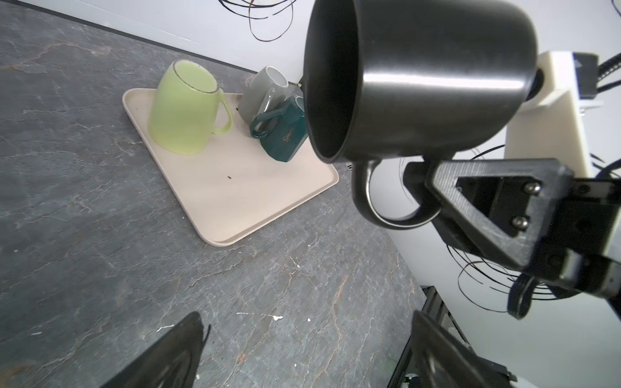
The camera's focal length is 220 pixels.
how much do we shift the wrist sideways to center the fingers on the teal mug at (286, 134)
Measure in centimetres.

Left by 4.4 centimetres.

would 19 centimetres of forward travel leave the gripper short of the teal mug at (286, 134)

Yes.

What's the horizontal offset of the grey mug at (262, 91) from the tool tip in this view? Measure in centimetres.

Left by 8.9 centimetres.

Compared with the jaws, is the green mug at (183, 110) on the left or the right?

Left.

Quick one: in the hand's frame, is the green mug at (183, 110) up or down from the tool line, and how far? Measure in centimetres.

Up by 5.3 centimetres.

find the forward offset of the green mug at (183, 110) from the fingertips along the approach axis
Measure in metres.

0.240 metres.

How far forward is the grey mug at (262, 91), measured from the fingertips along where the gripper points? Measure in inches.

15.6 inches.

